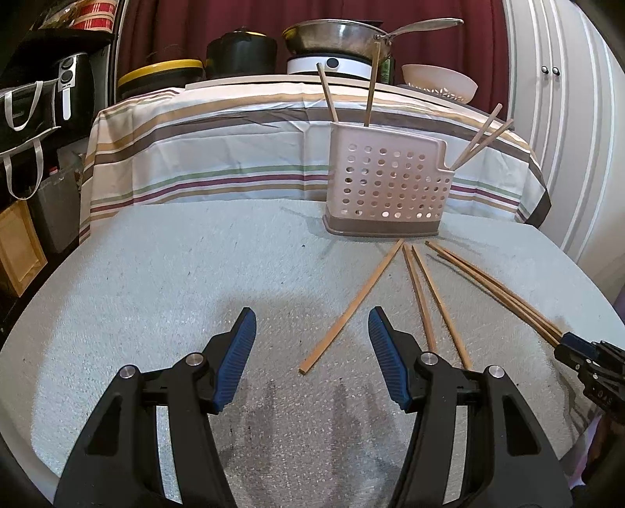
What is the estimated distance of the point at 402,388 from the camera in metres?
0.07

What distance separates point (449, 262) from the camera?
0.28m

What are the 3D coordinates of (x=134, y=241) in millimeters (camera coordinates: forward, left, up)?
(282, 261, 17)

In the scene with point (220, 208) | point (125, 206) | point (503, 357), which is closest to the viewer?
point (503, 357)

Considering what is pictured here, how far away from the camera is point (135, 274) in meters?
0.23

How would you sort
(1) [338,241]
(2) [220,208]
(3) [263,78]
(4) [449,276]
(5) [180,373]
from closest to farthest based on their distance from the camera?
(5) [180,373] → (4) [449,276] → (1) [338,241] → (2) [220,208] → (3) [263,78]

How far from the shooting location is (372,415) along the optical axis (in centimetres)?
12.9

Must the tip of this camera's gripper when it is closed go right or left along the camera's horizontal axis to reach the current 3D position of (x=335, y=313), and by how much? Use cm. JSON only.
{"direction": "right", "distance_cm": 2.0}

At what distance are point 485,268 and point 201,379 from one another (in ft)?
1.14

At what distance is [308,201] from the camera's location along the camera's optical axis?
41.2cm

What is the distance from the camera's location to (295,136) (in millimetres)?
443

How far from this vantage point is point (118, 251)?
0.26m

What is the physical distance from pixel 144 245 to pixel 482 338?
0.41m

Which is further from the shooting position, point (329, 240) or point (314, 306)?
point (329, 240)

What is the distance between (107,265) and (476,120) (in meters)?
0.76

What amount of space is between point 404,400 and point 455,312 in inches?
7.32

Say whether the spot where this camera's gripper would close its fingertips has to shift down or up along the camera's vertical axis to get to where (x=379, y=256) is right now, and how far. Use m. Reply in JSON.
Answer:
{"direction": "up", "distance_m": 0.031}

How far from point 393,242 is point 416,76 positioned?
1.681ft

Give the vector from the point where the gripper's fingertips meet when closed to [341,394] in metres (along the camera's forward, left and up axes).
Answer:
(0.012, -0.020, -0.061)

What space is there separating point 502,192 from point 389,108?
379 mm

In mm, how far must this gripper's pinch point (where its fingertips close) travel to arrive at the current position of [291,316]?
74

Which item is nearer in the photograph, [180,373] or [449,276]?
[180,373]

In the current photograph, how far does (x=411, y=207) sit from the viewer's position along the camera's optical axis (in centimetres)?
31.6

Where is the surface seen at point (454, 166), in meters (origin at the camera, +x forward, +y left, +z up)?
(0.292, -0.206, 0.126)

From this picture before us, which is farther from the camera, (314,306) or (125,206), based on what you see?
(125,206)

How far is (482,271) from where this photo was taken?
262 mm

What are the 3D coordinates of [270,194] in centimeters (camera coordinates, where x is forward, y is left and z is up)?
(51.1, 9.2, 12.8)
